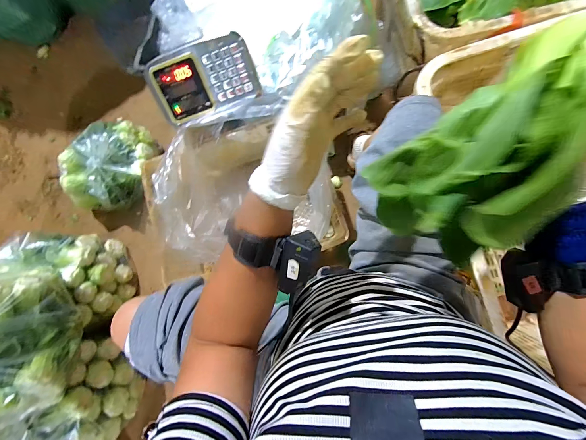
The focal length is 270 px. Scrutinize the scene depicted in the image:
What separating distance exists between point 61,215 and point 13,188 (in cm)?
27.0

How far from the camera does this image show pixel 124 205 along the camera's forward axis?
906 mm

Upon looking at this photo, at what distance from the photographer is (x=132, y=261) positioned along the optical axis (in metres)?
0.956

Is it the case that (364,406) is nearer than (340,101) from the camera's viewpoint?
Yes

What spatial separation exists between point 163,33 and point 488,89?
956 millimetres

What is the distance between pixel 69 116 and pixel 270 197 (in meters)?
1.245

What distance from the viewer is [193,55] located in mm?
586

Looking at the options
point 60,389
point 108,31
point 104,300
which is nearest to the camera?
point 60,389

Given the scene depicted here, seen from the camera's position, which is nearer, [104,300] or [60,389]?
[60,389]

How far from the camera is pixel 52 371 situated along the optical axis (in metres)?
0.615

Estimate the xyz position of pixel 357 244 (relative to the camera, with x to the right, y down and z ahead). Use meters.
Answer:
(0.124, 0.048, 0.525)

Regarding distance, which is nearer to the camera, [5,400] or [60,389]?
[5,400]

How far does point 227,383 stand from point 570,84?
0.385 m

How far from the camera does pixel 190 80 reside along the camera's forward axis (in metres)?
0.615

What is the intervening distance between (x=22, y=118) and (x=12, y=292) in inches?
35.05

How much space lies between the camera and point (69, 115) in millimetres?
1075

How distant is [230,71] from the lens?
62.2 cm

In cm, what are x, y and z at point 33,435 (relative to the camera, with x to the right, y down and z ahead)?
(-65.9, 54.7, 69.2)

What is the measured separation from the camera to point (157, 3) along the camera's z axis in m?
0.761

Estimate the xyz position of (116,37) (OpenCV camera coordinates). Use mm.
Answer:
(-681, -705, 1052)

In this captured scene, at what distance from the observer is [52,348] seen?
62.9cm

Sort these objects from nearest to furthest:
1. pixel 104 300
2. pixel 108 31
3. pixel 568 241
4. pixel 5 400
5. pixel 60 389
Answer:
1. pixel 568 241
2. pixel 5 400
3. pixel 60 389
4. pixel 104 300
5. pixel 108 31

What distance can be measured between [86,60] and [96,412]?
124.5cm
